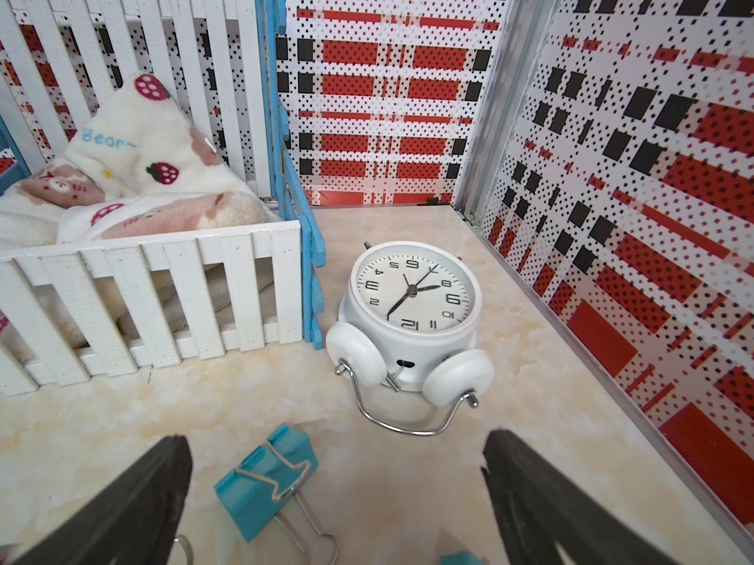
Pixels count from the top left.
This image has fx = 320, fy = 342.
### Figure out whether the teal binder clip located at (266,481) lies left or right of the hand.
left

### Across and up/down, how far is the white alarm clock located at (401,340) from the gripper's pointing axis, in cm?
right: 4.5, down: 4.3

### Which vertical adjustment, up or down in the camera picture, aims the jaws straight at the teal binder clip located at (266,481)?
down

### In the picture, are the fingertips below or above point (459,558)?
above

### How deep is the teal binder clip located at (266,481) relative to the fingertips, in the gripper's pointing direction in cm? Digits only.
3.7

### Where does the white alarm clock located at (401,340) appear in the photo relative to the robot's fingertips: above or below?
above

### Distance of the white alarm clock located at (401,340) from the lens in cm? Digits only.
21.4

